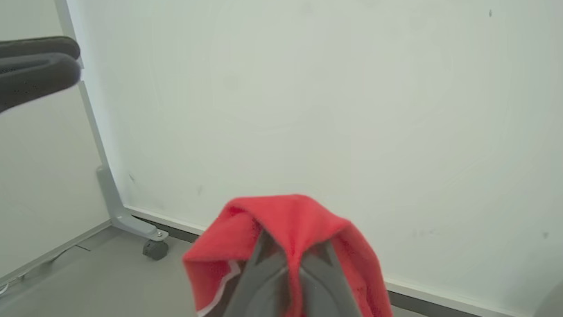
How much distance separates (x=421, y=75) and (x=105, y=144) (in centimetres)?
81.7

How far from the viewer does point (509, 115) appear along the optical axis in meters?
0.49

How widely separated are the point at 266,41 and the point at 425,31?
0.922 ft

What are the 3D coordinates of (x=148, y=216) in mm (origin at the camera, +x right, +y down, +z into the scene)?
(-390, 171, 1012)

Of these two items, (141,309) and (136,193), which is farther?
(136,193)

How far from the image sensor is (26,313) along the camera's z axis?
0.78m

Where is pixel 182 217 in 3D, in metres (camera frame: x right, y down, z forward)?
(-0.280, 0.167, 0.962)

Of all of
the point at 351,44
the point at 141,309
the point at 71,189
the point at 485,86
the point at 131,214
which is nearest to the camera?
the point at 485,86

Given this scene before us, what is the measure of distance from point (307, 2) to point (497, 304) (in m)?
0.65

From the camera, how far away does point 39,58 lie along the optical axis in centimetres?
15.6

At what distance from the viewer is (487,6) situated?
1.539 feet

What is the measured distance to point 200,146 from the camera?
83.4 cm

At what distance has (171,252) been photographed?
3.088ft

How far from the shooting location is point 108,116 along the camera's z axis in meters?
0.96

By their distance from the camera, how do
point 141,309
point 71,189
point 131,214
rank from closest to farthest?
point 141,309, point 71,189, point 131,214

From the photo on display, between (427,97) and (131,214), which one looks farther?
(131,214)

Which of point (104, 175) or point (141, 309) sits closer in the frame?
point (141, 309)

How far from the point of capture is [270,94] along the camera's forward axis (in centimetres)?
69.1

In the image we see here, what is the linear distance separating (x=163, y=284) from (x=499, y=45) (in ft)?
2.77

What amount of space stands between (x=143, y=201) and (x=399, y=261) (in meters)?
0.75

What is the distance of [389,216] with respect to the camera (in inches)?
25.12

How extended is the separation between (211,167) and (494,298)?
671 mm

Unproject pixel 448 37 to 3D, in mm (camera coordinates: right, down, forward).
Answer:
(245, -178, 504)
